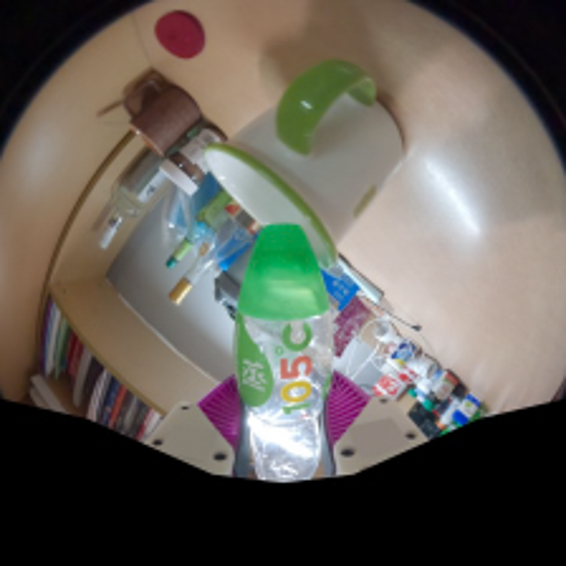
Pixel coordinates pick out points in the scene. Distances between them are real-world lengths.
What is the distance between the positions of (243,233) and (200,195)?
0.142 m

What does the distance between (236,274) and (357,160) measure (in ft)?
1.084

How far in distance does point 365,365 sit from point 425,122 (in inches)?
32.07

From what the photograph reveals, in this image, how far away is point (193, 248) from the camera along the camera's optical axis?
440mm

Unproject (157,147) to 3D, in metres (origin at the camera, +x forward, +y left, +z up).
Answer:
(0.231, 0.178, 0.191)

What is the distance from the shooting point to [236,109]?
197 millimetres

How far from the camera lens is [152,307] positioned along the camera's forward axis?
2.153 feet

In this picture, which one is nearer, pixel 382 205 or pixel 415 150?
pixel 415 150

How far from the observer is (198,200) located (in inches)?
16.50

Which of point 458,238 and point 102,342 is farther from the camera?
point 102,342

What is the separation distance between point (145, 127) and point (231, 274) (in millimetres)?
292

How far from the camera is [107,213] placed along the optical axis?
34.5 centimetres

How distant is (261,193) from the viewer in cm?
9.2

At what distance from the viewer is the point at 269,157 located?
0.238 ft

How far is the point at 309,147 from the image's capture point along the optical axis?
0.071 m

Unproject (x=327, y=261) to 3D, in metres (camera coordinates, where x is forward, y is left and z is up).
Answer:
(0.107, -0.022, 0.010)

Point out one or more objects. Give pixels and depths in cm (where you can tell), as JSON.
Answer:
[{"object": "green handle", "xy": [324, 97]}, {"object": "white cup", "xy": [261, 183], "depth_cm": 8.0}]

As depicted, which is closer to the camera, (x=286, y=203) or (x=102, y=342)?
(x=286, y=203)
